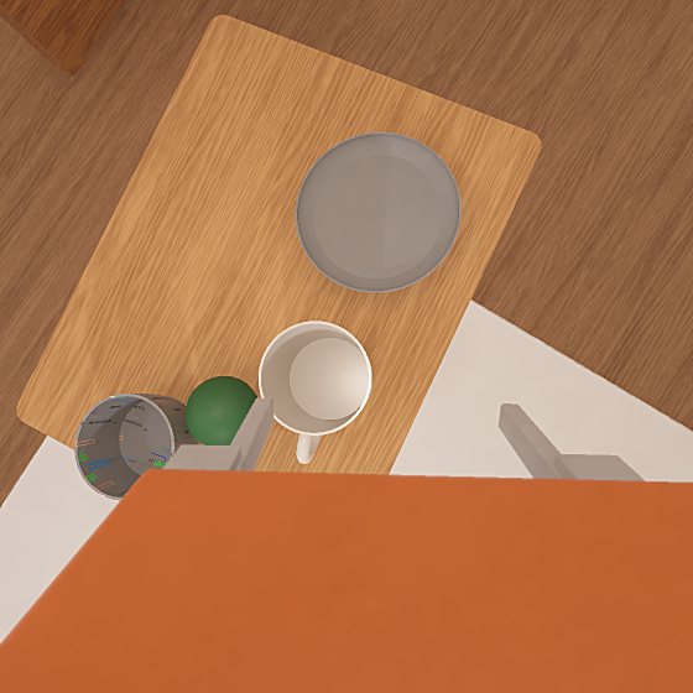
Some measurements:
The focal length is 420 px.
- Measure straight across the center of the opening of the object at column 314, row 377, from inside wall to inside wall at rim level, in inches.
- About 3.3 inches.
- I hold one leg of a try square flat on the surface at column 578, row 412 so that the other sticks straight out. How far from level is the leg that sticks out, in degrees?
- About 90 deg.
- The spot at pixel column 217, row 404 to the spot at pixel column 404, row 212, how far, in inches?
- About 10.1 inches.
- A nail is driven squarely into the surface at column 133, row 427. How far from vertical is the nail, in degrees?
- About 0 deg.
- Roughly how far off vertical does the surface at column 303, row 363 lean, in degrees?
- About 90 deg.
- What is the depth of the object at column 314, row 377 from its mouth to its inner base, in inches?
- About 3.6 inches.
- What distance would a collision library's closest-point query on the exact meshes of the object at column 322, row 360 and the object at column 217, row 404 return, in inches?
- About 0.9 inches.
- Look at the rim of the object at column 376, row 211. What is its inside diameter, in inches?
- About 6.2 inches.
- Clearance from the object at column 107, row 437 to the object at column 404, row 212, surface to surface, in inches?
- About 7.4 inches.
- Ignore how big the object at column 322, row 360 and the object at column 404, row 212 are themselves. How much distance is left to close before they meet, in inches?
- About 1.8 inches.
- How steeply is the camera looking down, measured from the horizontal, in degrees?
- About 83 deg.
